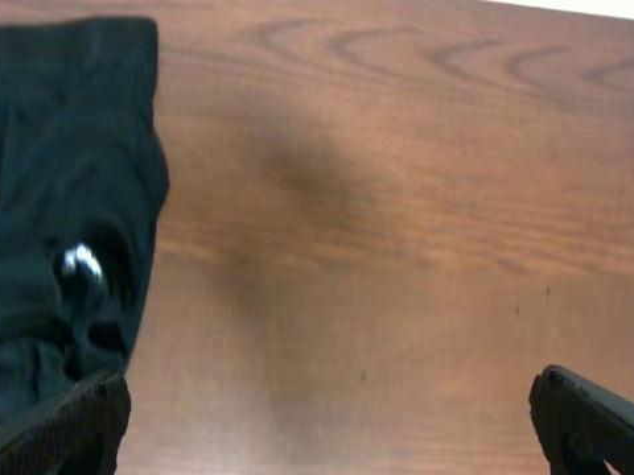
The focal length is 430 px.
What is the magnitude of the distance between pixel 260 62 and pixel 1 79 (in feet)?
0.765

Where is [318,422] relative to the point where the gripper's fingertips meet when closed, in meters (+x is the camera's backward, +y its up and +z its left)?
(-0.235, -0.109, 0.001)

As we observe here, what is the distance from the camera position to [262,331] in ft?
1.148

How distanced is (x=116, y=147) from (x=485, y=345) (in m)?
0.356

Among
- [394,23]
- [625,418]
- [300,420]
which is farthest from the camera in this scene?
[394,23]

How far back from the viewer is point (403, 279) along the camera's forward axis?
0.380 m

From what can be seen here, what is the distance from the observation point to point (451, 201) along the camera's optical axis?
0.414 meters

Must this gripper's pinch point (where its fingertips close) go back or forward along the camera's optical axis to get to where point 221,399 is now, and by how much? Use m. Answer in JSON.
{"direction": "forward", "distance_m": 0.234}

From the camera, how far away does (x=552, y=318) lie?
15.04 inches

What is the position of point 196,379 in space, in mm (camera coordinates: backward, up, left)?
(-332, -109, 93)

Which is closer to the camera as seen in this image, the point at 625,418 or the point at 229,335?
the point at 625,418

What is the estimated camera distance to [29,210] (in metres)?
0.330

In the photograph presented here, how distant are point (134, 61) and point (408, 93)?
10.86 inches

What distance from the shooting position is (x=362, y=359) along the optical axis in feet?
1.150

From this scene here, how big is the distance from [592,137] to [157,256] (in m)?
0.468

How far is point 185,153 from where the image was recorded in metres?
0.400

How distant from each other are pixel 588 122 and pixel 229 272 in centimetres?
42.6

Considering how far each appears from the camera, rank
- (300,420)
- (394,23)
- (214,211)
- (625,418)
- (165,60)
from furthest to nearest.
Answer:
1. (394,23)
2. (165,60)
3. (214,211)
4. (300,420)
5. (625,418)

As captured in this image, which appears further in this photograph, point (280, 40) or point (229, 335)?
point (280, 40)

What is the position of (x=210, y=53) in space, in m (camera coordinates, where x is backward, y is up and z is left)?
(-0.444, 0.190, 0.109)

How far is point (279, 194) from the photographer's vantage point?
1.299 feet

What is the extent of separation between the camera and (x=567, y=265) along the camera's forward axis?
1.321 feet

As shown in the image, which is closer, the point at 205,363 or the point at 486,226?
the point at 205,363

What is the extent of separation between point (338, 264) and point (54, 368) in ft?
0.732

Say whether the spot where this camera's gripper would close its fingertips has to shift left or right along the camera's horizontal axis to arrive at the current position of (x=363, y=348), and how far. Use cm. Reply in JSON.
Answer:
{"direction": "right", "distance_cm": 3.6}

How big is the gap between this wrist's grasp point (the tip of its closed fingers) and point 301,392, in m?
0.257

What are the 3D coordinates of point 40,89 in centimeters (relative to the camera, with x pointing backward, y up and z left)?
(-38.4, 13.1, 24.4)
